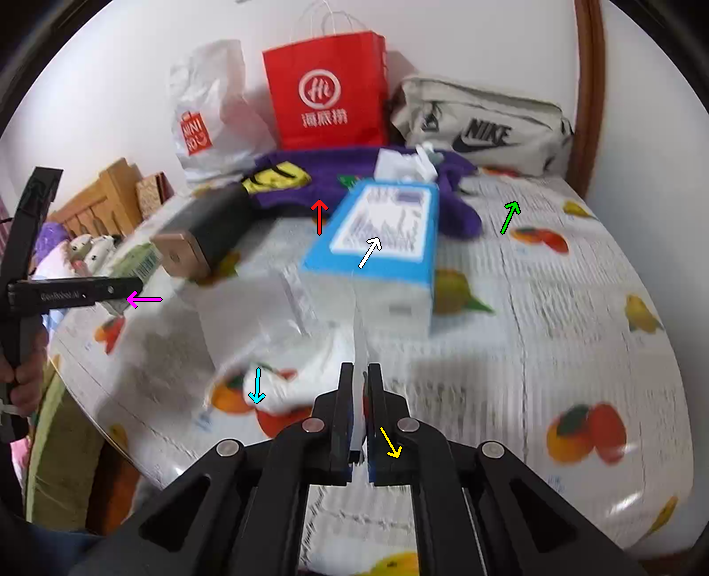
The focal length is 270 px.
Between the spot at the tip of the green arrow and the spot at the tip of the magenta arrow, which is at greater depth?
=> spot at the tip of the green arrow
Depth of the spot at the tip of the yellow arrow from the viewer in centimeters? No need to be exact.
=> 7
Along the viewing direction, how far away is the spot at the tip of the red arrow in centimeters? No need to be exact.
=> 31
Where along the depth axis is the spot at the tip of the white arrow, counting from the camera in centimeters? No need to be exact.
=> 19
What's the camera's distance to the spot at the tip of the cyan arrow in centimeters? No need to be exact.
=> 16
